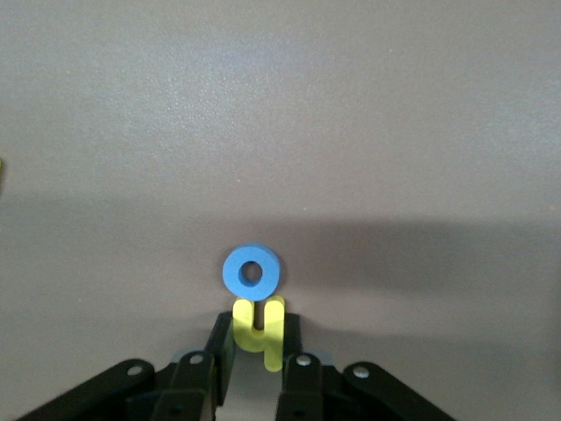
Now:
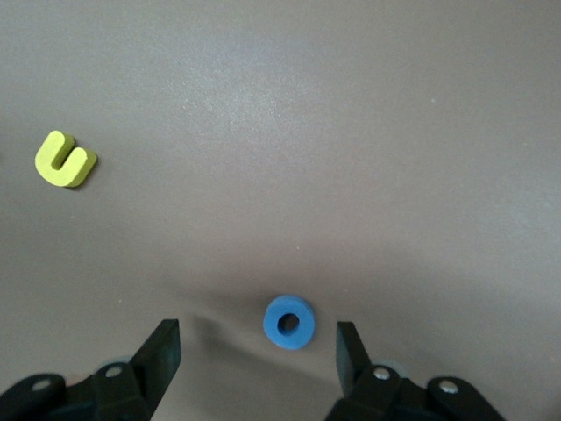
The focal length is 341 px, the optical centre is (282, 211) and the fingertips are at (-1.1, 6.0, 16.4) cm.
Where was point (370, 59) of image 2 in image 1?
out of view
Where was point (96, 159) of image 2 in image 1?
[1, 162]
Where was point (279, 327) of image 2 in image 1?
[241, 277]
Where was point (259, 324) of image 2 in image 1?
[219, 275]
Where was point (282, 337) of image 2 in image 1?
[247, 286]
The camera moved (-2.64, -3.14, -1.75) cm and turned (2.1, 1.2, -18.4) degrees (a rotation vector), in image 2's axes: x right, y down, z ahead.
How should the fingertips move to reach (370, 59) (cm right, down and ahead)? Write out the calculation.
In image 1: out of view, so can't triangulate
Estimated depth ≈ 16.6 cm
Right of the camera = (x − centre x) × depth / focal length = (370 − 282) × 16.6 / 341 = 4.3 cm
Down from the camera = (y − centre y) × depth / focal length = (59 − 211) × 16.6 / 341 = -7.4 cm
Offset = (right, down, depth) − fingertips = (4.3, -7.4, 16.6) − (-1.1, 6.0, 16.4) = (5.4, -13.4, 0.2) cm
Between the fingers? no
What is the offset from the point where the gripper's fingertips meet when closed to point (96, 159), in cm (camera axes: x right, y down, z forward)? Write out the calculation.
In image 1: (1, 162)
Lens distortion: small
With the camera's turn undone = (1, 162) rotated by (-2.1, -1.2, 18.4) degrees = (20, 86)
Shift in x = 20 − 96 = -76 px
Pixels from centre = 20 − 282 = -262 px
Depth = (focal length × move right − pixels from centre × move ahead) / shift = (341 × (-2.64) − (-262) × (-1.75)) / (-76) = (-900.24 − 458.5) / (-76) = -1358.74 / (-76) = 17.9 cm
Right of the camera ≈ -9.9 cm
Down from the camera ≈ -2.8 cm
Offset = (right, down, depth) − fingertips = (-9.9, -2.8, 17.9) − (-1.1, 6.0, 16.4) = (-8.8, -8.8, 1.5) cm
Between the fingers? no
